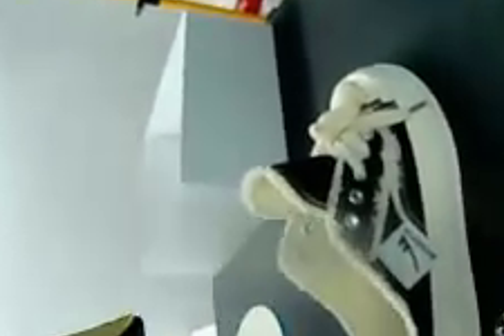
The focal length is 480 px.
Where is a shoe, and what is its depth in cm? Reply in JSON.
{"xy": [372, 209], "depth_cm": 30.2}
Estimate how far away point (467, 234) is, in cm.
31.9
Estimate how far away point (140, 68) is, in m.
2.008
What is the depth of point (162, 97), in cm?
83.0
